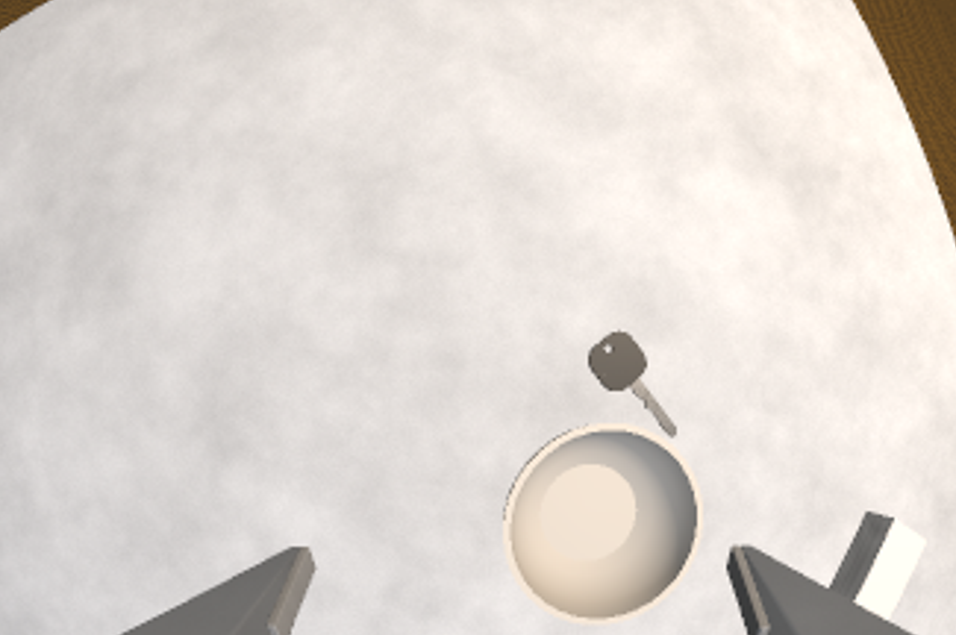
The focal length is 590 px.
**Question:** In the picture from the camera on the wrist, what's the up/down difference between the block and the gripper's direction line?
**Answer:** Down 10.6 cm.

**Question:** pointing at point (507, 277): required horizontal and vertical move
**Answer:** Left 1.0 cm, up 2.7 cm.

**Question:** To point the jaws dead-on at point (357, 239), how much should they move horizontally and vertically in the gripper's own frame?
**Answer:** Left 7.5 cm, up 4.7 cm.

